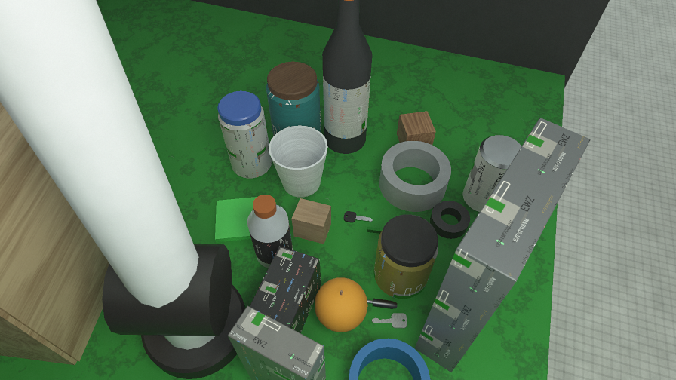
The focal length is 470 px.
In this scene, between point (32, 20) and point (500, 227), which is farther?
point (500, 227)

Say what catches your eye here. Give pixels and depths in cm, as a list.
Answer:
- plug [382, 303]: 66.0 cm
- cup [299, 154]: 79.5 cm
- box [500, 241]: 41.6 cm
- jar [293, 96]: 72.9 cm

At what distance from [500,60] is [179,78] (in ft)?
2.19

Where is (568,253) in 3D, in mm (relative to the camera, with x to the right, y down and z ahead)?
(708, 196, 1442)

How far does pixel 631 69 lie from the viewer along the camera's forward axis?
1960 millimetres

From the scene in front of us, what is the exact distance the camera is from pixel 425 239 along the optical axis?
60.8 centimetres

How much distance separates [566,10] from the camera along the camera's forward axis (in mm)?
866

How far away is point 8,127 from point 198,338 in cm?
31.6

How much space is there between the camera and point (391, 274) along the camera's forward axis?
24.52 inches

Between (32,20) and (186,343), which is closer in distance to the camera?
(32,20)

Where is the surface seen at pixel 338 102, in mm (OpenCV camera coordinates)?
(1, -138, 744)

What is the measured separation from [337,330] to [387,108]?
45.9 centimetres

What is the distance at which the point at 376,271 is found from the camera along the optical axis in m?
0.67

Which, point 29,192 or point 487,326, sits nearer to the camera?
point 29,192

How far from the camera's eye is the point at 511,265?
1.319 feet

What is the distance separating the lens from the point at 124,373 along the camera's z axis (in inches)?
24.14

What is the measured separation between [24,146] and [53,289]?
0.578 feet

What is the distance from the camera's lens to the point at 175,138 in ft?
2.82
